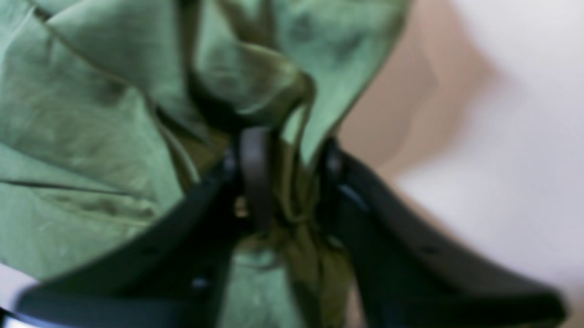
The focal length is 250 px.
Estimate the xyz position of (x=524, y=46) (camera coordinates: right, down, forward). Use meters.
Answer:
(0.095, -0.049, 0.101)

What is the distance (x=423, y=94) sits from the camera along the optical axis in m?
0.108

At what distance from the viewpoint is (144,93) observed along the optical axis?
11.0 cm

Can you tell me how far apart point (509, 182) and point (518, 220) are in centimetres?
1.9

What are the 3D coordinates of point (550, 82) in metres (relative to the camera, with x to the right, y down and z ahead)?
(0.107, -0.034, 0.102)

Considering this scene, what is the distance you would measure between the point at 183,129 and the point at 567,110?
0.165 m

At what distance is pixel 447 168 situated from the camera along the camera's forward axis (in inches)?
4.42

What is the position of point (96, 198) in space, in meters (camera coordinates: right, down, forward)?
(-0.096, 0.017, 0.121)

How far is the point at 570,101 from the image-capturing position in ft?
0.337

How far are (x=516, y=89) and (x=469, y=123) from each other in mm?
23

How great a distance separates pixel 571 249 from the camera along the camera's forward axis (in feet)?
0.371

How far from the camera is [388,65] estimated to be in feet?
0.351

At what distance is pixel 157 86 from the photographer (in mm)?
108

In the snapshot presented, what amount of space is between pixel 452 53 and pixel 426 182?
0.056m

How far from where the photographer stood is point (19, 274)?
5.19 inches

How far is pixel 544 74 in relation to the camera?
0.102m

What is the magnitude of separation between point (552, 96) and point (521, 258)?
0.244ft

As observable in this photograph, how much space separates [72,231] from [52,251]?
0.059 feet
